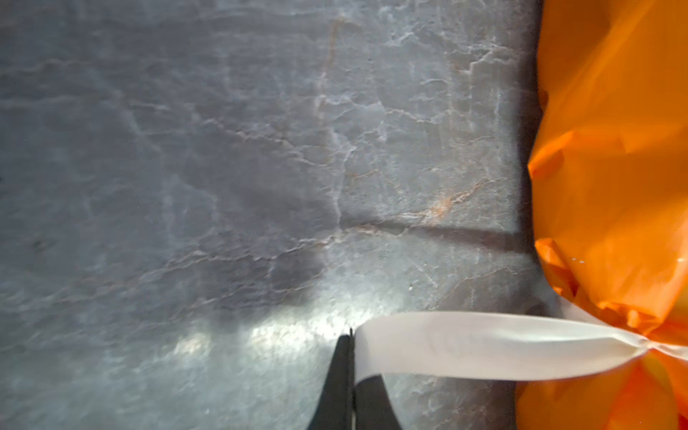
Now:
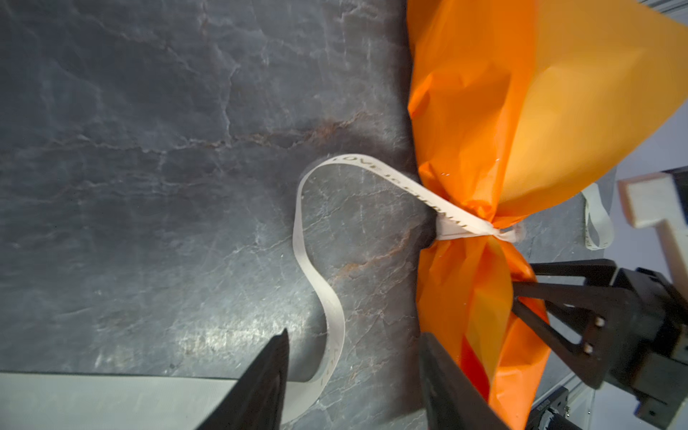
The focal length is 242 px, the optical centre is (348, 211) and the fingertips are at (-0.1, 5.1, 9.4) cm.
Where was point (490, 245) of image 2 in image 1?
[644, 364]
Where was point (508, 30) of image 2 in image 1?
out of view
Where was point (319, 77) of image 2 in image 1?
[438, 146]
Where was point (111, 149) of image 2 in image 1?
[224, 261]
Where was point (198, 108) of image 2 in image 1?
[310, 203]
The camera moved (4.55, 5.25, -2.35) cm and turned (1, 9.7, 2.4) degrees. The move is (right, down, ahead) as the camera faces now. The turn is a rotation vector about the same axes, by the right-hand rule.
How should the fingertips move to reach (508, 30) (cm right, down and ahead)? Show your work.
In image 1: out of view, so can't triangulate
Depth ≈ 14.0 cm
Right of the camera ≈ 9.3 cm
Down from the camera ≈ -9.8 cm
From the fingertips = (right, down, depth) − fingertips = (9.3, -9.8, 14.0) − (-0.1, 5.1, 9.4) = (9.4, -14.9, 4.6) cm
Is that point where the fingertips would close? no
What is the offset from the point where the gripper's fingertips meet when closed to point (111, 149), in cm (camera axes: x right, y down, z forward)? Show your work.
In image 1: (224, 261)
Lens distortion: small
With the camera's turn undone = (224, 261) rotated by (-1, -9.7, -2.4) degrees = (169, 278)
Disparity in y = 278 − 149 = 129 px
Pixels from centre = 278 − 211 = 67 px
Depth = (focal length × move down − pixels from centre × move ahead) ÷ disparity = (242 × 5.25 − 67 × (-2.35)) ÷ 129 = (1270.5 − (-157.45)) ÷ 129 = 1427.95 ÷ 129 = 11.1 cm
Right of the camera = (x − centre x) × depth ÷ focal length = (111 − 348) × 11.1 ÷ 242 = -10.9 cm
Down from the camera = (y − centre y) × depth ÷ focal length = (149 − 211) × 11.1 ÷ 242 = -2.8 cm
From the fingertips = (right, down, depth) − fingertips = (-10.9, -2.8, 11.1) − (-0.1, 5.1, 9.4) = (-10.8, -7.9, 1.7) cm
Is that point where the fingertips would close? no
